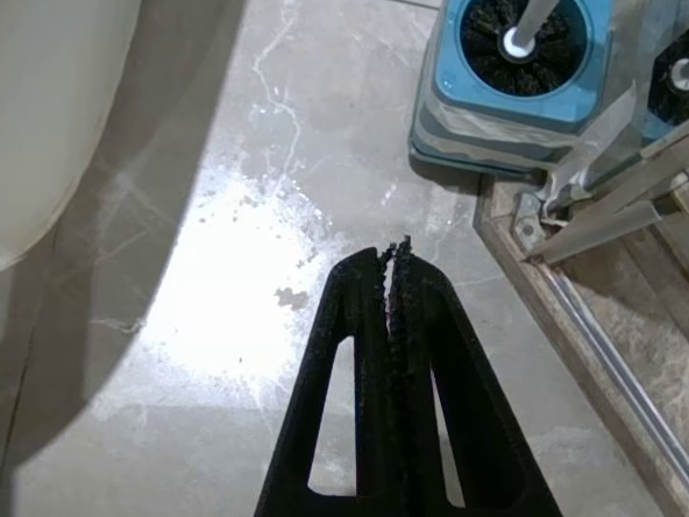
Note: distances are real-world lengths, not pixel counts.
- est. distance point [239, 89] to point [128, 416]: 11.0in
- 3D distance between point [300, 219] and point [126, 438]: 8.8in
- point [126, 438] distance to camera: 22.9in
